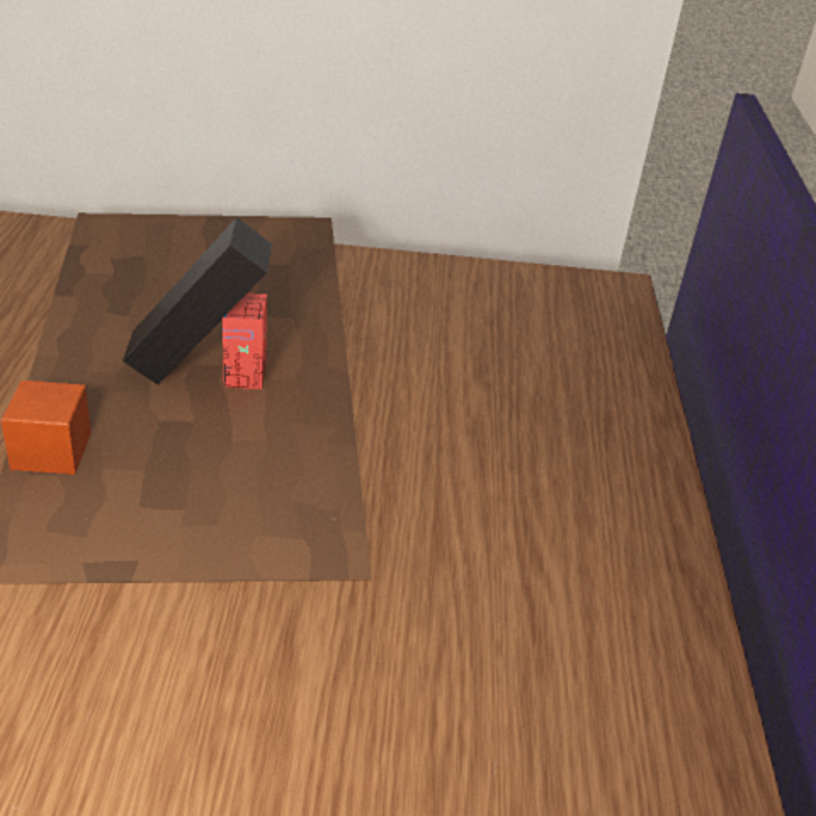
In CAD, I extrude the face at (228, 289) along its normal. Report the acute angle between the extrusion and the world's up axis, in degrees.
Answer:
90
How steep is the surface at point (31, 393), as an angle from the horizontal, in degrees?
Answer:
0
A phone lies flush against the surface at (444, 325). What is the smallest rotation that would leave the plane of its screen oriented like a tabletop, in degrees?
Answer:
0
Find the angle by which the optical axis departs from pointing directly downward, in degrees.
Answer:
53
